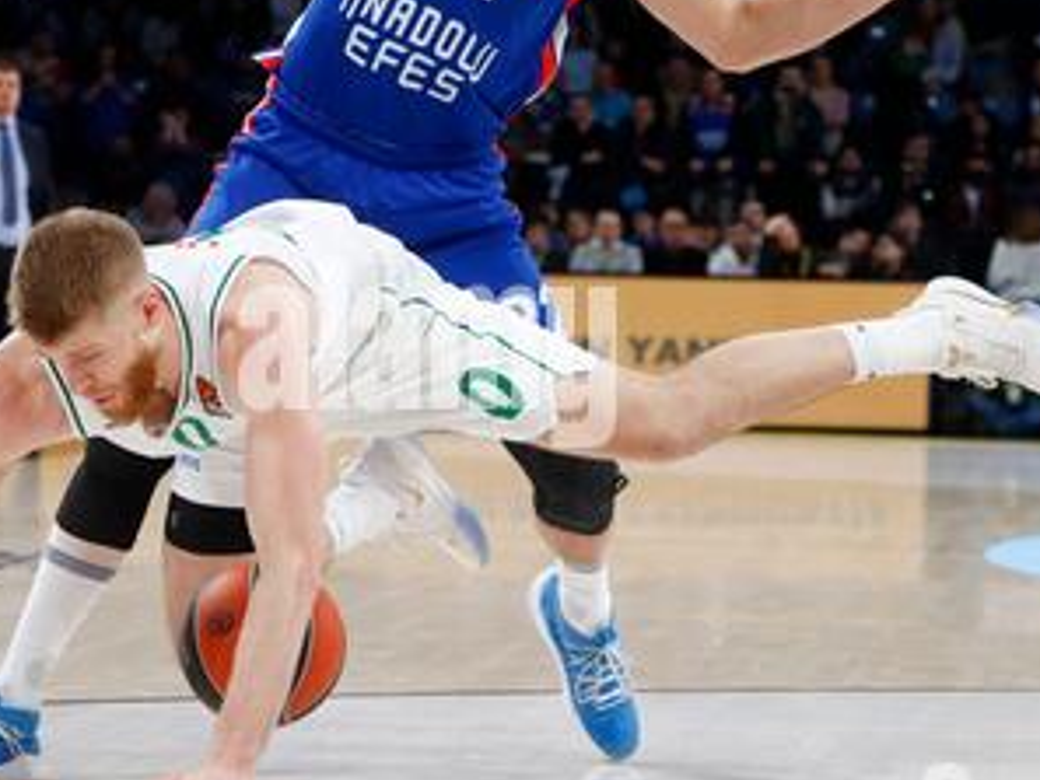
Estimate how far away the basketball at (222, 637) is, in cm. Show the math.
Edge pixels: (179, 643), (348, 643)
Real span ≈ 29.0 cm
Span in the image = 348 - 179 = 169 px
Focal length ≈ 2390 px
Distance = focal length · real span / span in the image = 2390 · 29.0 / 169 = 410.1 cm
